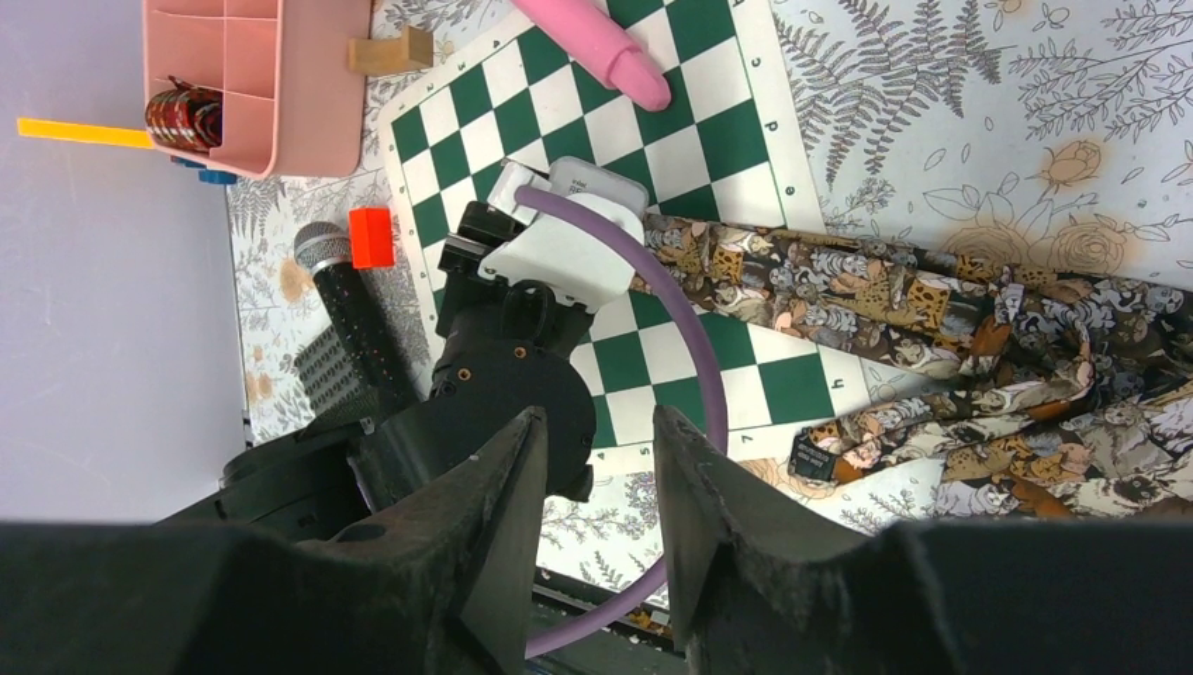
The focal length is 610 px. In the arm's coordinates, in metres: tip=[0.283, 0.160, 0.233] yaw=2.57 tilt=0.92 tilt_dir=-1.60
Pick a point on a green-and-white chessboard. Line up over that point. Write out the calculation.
Green-and-white chessboard: pixel (511, 104)
Where the gripper would land: (694, 384)
Offset right in the image ≈ -0.229 m
Offset up in the image ≈ 0.155 m
Image right, in the arm's axes = (cos(yaw), sin(yaw)) = (cos(2.57), sin(2.57)) = (-0.841, 0.541)
Image up, in the arm's axes = (-sin(yaw), cos(yaw)) = (-0.541, -0.841)
Move = offset right × image right + offset up × image up = -0.229 × (-0.841, 0.541) + 0.155 × (-0.541, -0.841) = (0.109, -0.254) m
Target = tip + move = (0.283, 0.160) + (0.109, -0.254) = (0.392, -0.094) m
Length of the move = √(0.109² + (-0.254)²) = 0.276 m
Lined up before the move (within 0.02 m)? 0.276 ≥ 0.02, so no
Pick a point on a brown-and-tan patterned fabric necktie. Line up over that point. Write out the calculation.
Brown-and-tan patterned fabric necktie: pixel (1054, 425)
Where the gripper would land: (694, 384)
Offset right in the image ≈ 0.101 m
Offset up in the image ≈ -0.033 m
Image right, in the arm's axes = (cos(yaw), sin(yaw)) = (cos(2.57), sin(2.57)) = (-0.841, 0.541)
Image up, in the arm's axes = (-sin(yaw), cos(yaw)) = (-0.541, -0.841)
Move = offset right × image right + offset up × image up = 0.101 × (-0.841, 0.541) + (-0.033) × (-0.541, -0.841) = (-0.067, 0.082) m
Target = tip + move = (0.283, 0.160) + (-0.067, 0.082) = (0.216, 0.242) m
Length of the move = √((-0.067)² + 0.082²) = 0.106 m
Lined up before the move (within 0.02 m)? 0.106 ≥ 0.02, so no
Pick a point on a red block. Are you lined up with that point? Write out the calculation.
Red block: pixel (370, 232)
Where the gripper would land: (694, 384)
Offset right in the image ≈ -0.373 m
Offset up in the image ≈ 0.068 m
Image right, in the arm's axes = (cos(yaw), sin(yaw)) = (cos(2.57), sin(2.57)) = (-0.841, 0.541)
Image up, in the arm's axes = (-sin(yaw), cos(yaw)) = (-0.541, -0.841)
Move = offset right × image right + offset up × image up = -0.373 × (-0.841, 0.541) + 0.068 × (-0.541, -0.841) = (0.277, -0.259) m
Target = tip + move = (0.283, 0.160) + (0.277, -0.259) = (0.560, -0.099) m
Length of the move = √(0.277² + (-0.259)²) = 0.379 m
Lined up (within 0.02 m)? 0.379 ≥ 0.02, so no
